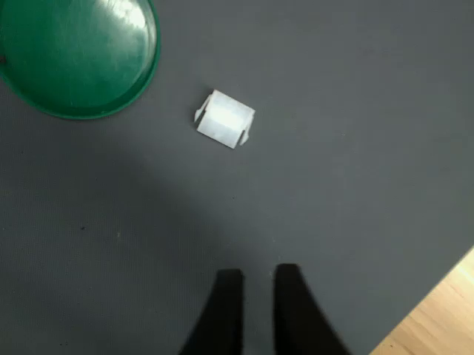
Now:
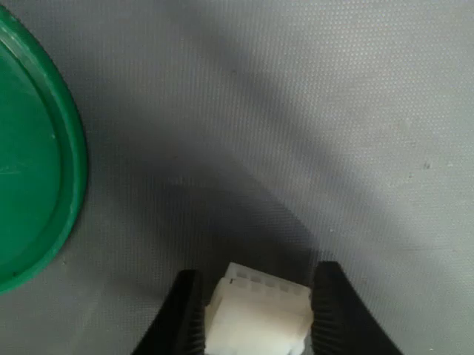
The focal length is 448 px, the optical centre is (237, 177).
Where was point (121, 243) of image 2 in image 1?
[176, 86]
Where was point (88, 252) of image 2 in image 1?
[159, 93]
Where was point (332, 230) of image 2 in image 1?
[277, 69]
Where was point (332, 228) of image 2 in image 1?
[277, 68]
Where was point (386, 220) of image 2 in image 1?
[302, 61]
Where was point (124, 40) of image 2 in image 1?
out of view
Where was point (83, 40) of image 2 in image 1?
out of view
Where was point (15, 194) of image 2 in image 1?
[126, 59]
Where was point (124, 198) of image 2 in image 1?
[177, 60]
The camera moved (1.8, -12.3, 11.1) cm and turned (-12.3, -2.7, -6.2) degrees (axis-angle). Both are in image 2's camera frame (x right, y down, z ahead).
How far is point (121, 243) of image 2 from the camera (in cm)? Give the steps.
In image 1: (176, 86)
Lens distortion: small
Without the rotation = (176, 86) rotated by (12.3, 2.7, 6.2) degrees = (210, -25)
Shift in y = -25 - 243 = -268 px
Pixels from centre = -25 - 177 = -202 px
Depth = (focal length * move down - pixels from centre * move ahead) / shift = (448 * (-12.3) - (-202) * 11.1) / (-268) = (-5510.4 - (-2242.2)) / (-268) = -3268.2 / (-268) = 12.2 cm
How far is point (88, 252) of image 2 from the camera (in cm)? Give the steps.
In image 1: (159, 93)
Lens distortion: small
Without the rotation = (159, 93) rotated by (12.3, 2.7, 6.2) degrees = (192, -19)
Shift in y = -19 - 252 = -271 px
Pixels from centre = -19 - 177 = -196 px
Depth = (focal length * move down - pixels from centre * move ahead) / shift = (448 * (-12.3) - (-196) * 11.1) / (-271) = (-5510.4 - (-2175.6)) / (-271) = -3334.8 / (-271) = 12.3 cm
